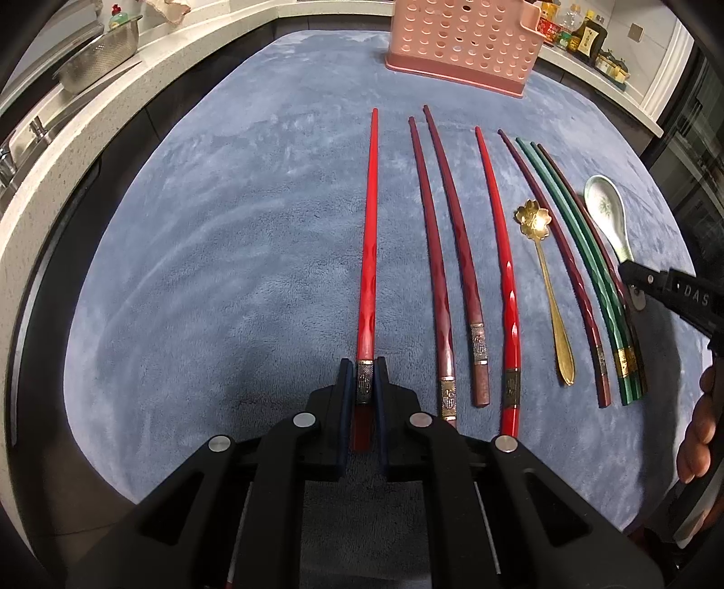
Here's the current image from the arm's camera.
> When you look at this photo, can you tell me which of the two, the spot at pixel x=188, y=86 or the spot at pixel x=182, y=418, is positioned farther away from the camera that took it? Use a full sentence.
Of the spot at pixel x=188, y=86 and the spot at pixel x=182, y=418, the more distant from the viewpoint is the spot at pixel x=188, y=86.
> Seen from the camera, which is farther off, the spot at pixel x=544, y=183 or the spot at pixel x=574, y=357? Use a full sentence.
Checking the spot at pixel x=544, y=183 against the spot at pixel x=574, y=357, the farther from the camera turns out to be the spot at pixel x=544, y=183.
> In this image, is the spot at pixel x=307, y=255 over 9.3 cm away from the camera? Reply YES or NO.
YES
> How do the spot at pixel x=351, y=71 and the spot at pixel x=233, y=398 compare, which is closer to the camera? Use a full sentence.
Depth-wise, of the spot at pixel x=351, y=71 and the spot at pixel x=233, y=398, the nearer is the spot at pixel x=233, y=398.
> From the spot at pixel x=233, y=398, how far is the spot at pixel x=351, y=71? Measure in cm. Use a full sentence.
A string stretched from the spot at pixel x=233, y=398 to the spot at pixel x=351, y=71 would measure 33.0 cm.
